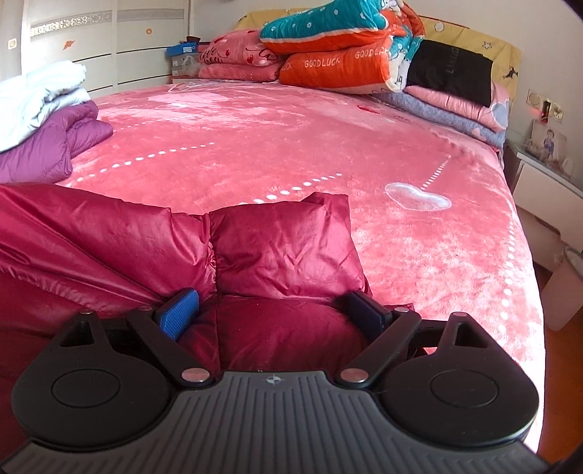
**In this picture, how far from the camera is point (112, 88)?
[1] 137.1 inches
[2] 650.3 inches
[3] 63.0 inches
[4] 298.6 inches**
3

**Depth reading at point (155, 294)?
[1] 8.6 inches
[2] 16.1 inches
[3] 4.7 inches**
3

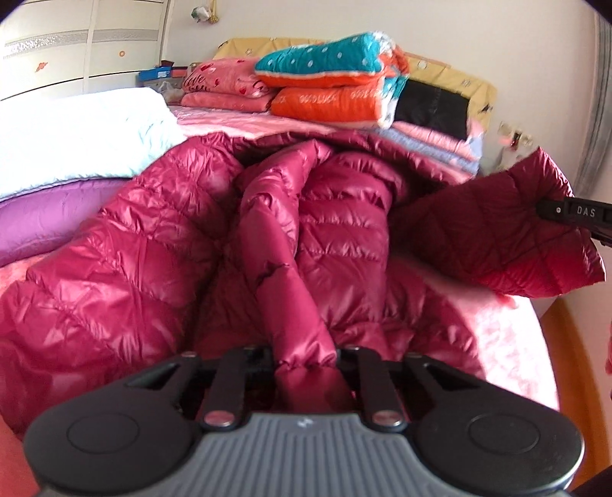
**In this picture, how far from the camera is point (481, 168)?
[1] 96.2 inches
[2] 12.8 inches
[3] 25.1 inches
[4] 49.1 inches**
4

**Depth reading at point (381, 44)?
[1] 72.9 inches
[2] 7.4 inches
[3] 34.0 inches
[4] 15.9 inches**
3

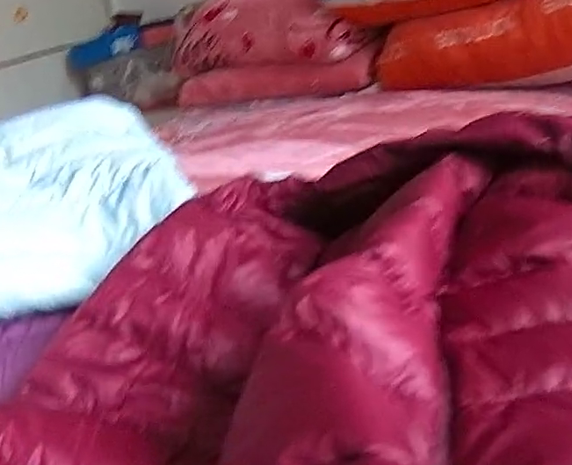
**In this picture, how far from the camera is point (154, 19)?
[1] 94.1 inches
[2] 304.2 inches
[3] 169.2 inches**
1

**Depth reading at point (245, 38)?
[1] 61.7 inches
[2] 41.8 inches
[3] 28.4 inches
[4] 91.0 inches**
1

